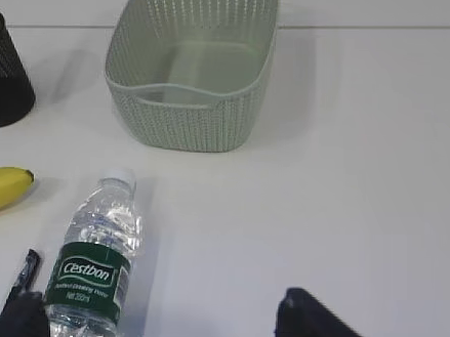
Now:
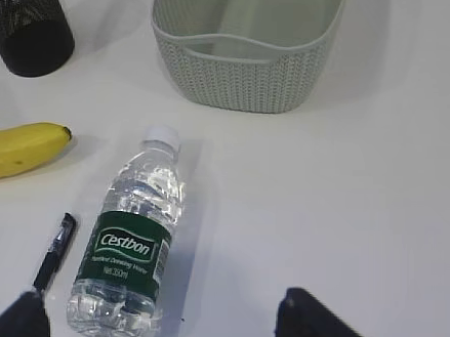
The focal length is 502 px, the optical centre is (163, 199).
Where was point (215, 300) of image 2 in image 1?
[172, 321]
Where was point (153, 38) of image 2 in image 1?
[107, 89]
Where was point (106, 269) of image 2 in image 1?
[68, 295]
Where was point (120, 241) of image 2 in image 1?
[81, 268]
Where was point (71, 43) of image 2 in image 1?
[32, 96]
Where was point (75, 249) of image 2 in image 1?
[39, 281]
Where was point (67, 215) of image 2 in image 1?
[31, 251]
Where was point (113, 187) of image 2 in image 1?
[73, 222]
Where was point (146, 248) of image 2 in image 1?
[106, 274]
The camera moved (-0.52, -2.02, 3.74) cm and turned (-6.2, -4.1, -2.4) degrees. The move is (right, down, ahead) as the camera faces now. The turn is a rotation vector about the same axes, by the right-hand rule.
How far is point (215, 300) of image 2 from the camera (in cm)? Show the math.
In image 1: (172, 321)
Lens distortion: small
With the camera's turn undone = (172, 321) rotated by (6.2, 4.1, 2.4) degrees = (204, 266)
Disparity in y = 266 - 300 = -34 px
Pixels from centre = 266 - 199 = 67 px
Depth = (focal length × move down - pixels from centre × move ahead) / disparity = (502 × (-2.02) - 67 × 3.74) / (-34) = (-1014.04 - 250.58) / (-34) = -1264.62 / (-34) = 37.2 cm
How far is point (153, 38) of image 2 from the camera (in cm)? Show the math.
In image 1: (107, 89)
Lens distortion: small
With the camera's turn undone = (107, 89) rotated by (6.2, 4.1, 2.4) degrees = (148, 30)
Disparity in y = 30 - 38 = -8 px, too small to triangulate
Depth ≈ 53.5 cm
